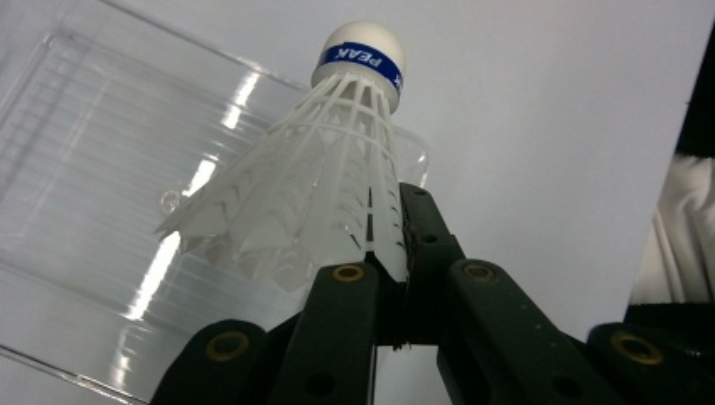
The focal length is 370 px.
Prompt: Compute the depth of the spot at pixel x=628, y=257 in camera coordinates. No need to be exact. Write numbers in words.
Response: two hundred sixty-five millimetres

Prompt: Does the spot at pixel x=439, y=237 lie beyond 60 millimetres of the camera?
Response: yes

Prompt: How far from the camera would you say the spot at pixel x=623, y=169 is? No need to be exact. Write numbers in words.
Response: two hundred seventy-one millimetres

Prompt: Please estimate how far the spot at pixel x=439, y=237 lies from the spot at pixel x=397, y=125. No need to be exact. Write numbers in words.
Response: one hundred eighty millimetres

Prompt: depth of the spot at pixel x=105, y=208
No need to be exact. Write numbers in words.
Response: two hundred twenty-nine millimetres

